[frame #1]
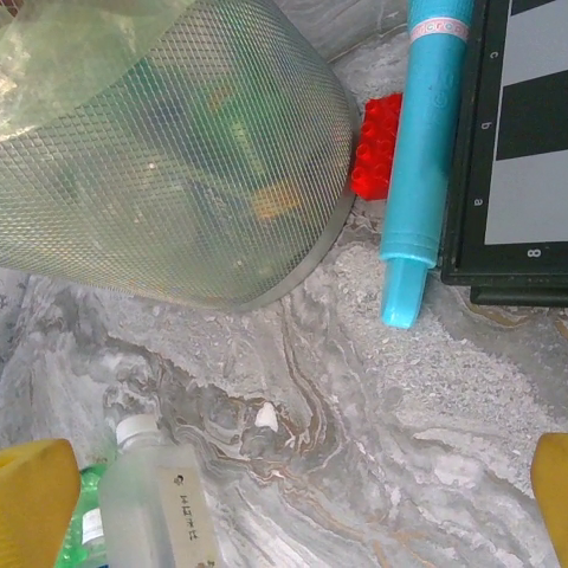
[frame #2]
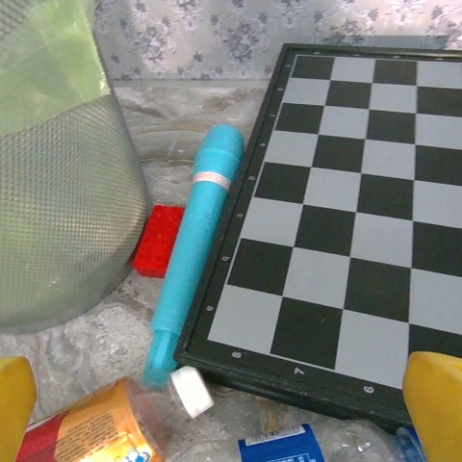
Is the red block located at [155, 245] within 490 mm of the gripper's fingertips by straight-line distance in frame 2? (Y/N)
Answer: Y
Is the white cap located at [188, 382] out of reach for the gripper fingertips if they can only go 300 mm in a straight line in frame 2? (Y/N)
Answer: N
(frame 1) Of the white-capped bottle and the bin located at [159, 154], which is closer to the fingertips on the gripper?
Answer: The bin
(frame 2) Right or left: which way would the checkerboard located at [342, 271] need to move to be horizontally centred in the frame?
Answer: Left
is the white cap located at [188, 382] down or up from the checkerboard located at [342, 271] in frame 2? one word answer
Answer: Down
